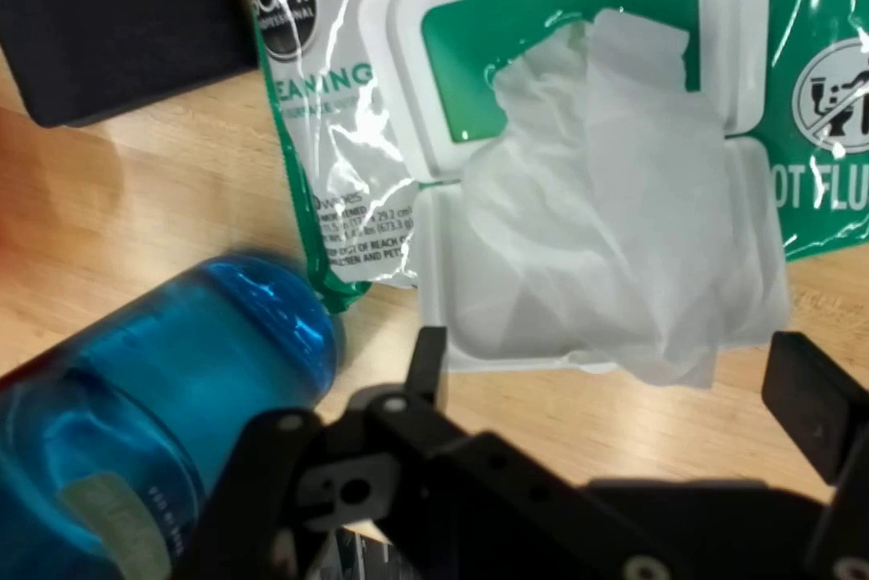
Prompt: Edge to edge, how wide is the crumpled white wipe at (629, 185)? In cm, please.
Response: 6.6 centimetres

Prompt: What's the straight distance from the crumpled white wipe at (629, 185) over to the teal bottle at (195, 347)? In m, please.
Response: 0.173 metres

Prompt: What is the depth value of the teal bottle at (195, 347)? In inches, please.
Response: 8.8 inches

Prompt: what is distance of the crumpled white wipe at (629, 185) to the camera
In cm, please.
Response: 15.2 centimetres

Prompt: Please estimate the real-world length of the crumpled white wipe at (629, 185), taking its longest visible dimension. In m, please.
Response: 0.101 metres

